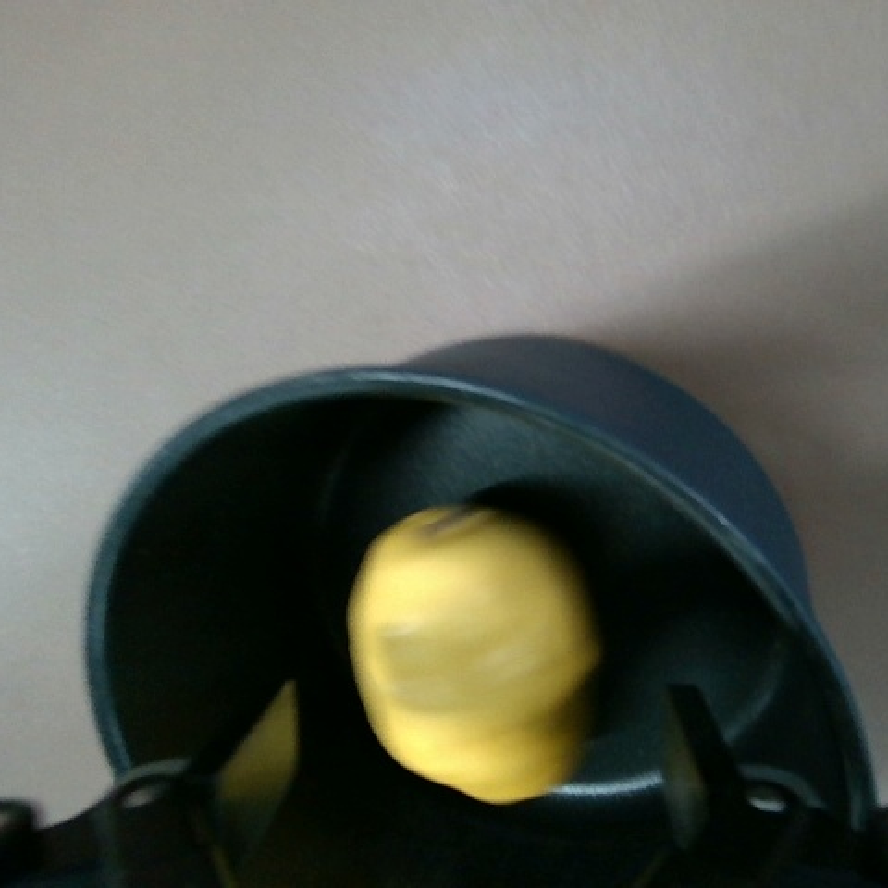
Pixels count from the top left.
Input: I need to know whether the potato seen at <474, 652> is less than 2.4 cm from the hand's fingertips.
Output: Yes.
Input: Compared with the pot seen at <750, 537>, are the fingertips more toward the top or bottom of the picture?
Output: Bottom.
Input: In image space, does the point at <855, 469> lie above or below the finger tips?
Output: Above.
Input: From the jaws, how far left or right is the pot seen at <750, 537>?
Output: 1.8 in to the right.
